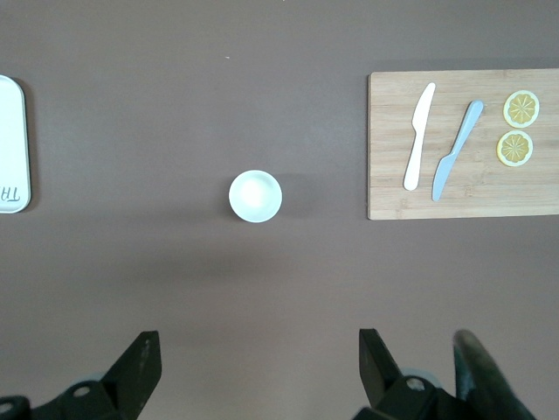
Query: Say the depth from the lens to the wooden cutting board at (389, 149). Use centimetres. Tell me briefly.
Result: About 55 centimeters.
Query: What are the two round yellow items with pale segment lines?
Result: They are lemon slices.
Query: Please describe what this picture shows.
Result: A grey surface holds a small round white object, a partly visible white item at the left, and a wooden board bearing two knives and two lemon slices, with dark gripper parts at the lower edge.
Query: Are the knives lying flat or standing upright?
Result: The knives are lying flat.
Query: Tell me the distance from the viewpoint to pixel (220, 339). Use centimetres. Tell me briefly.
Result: The depth is 60 centimeters.
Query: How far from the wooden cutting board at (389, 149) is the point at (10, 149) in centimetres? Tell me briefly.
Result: 62 centimeters
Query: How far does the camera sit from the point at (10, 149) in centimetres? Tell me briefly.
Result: The camera is 55 centimeters from the point at (10, 149).
